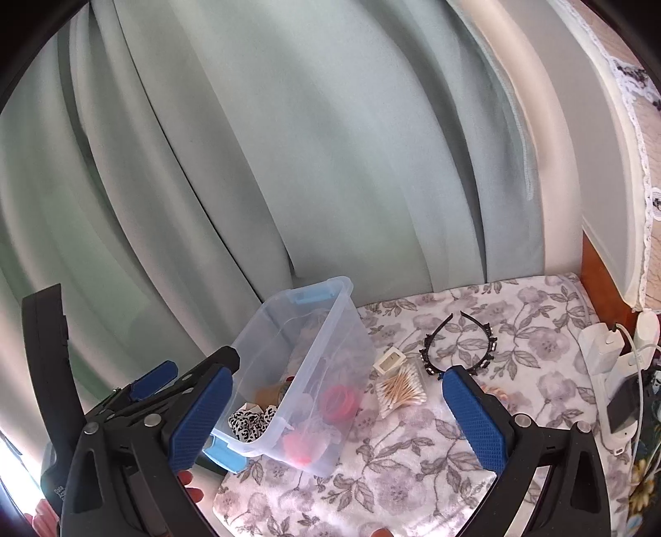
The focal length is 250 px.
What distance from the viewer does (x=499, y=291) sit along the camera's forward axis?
41.9cm

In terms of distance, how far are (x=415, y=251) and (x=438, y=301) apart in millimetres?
116

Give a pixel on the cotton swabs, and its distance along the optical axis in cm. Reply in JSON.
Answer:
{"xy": [402, 391], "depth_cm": 34.6}

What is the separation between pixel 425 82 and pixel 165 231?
50.8cm

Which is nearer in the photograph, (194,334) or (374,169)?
(374,169)

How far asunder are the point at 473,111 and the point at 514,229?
0.212m

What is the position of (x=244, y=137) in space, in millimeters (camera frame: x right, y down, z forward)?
(-151, -256, 348)

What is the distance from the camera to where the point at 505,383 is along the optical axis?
0.280 metres

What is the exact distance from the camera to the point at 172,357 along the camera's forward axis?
45.4 cm

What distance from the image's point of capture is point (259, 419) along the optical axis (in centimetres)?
32.9

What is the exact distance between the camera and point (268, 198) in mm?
422

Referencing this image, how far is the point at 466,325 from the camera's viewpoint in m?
0.407

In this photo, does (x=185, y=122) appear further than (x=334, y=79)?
Yes

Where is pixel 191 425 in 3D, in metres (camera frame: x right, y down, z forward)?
(-0.049, 0.046, 0.068)

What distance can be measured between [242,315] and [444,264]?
42.6cm

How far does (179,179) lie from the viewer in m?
0.398

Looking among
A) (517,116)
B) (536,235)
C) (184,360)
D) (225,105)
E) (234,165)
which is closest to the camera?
(517,116)

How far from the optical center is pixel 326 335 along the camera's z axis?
0.314m

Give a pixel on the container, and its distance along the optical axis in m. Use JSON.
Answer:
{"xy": [314, 364], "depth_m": 0.285}
